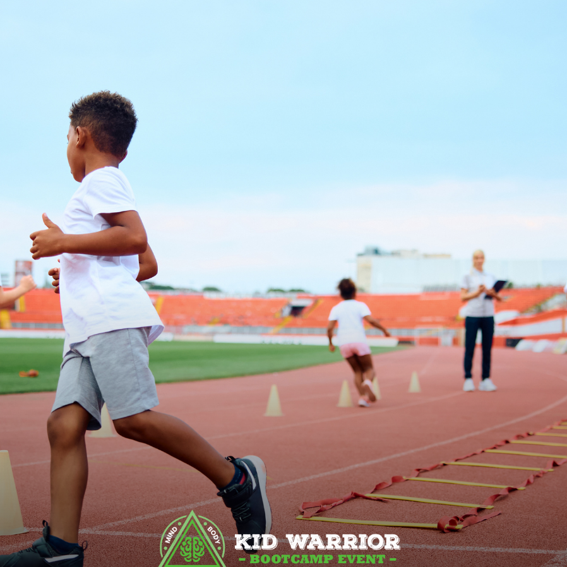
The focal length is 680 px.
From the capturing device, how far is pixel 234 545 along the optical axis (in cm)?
337

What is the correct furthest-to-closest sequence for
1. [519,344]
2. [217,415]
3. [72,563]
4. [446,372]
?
1. [519,344]
2. [446,372]
3. [217,415]
4. [72,563]

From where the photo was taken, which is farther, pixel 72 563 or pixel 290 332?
pixel 290 332

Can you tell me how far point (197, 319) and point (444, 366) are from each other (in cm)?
5656

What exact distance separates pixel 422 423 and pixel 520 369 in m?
11.9

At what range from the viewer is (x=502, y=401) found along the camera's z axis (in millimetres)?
10796

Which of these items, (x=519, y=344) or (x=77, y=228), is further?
(x=519, y=344)

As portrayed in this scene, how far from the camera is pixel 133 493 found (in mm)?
4586

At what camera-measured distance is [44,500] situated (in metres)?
4.36

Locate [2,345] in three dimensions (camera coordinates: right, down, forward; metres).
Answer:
(-12.99, 2.87, 31.41)

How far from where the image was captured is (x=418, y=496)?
4508 mm

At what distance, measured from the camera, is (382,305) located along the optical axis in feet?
236

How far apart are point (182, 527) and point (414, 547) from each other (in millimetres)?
1147

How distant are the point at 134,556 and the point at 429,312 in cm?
6364

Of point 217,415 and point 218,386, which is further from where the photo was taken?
point 218,386

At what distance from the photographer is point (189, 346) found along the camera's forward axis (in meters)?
35.1

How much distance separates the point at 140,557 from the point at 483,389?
10.4m

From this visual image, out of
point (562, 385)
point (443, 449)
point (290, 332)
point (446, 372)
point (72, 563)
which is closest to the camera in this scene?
point (72, 563)

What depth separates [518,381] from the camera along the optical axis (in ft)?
49.2

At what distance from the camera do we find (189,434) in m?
2.97

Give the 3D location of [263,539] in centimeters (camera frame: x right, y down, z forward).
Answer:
(-9, 120, 321)

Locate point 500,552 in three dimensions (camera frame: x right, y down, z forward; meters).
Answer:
(1.04, 1.29, 3.31)

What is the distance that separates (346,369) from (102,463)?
15081 millimetres
